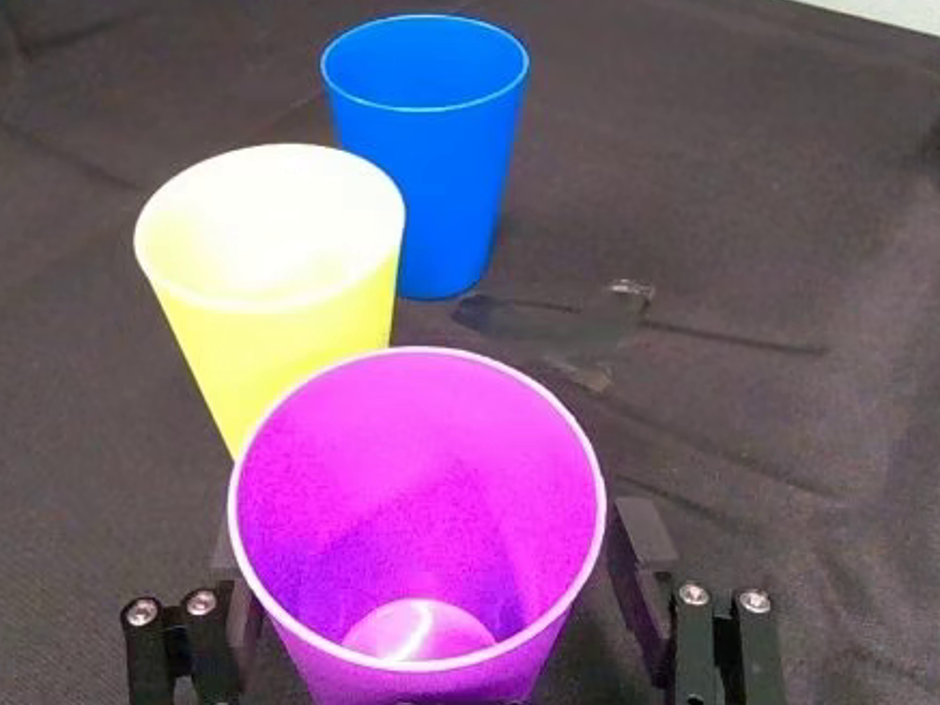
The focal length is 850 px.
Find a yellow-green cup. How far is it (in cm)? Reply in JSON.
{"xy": [269, 243], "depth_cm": 22.8}
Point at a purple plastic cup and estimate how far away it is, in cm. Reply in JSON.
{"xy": [416, 493], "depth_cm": 18.2}
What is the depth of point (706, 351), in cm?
27.7
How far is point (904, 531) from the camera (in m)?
0.225
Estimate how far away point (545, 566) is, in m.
0.172
